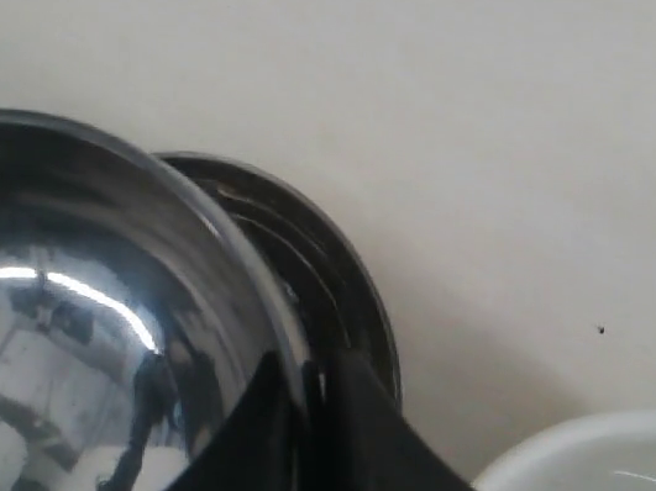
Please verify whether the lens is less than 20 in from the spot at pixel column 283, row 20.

yes

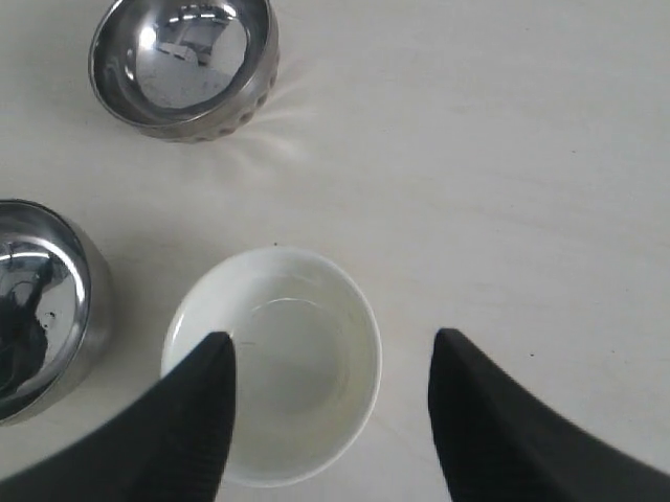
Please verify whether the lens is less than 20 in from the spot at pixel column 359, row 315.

yes

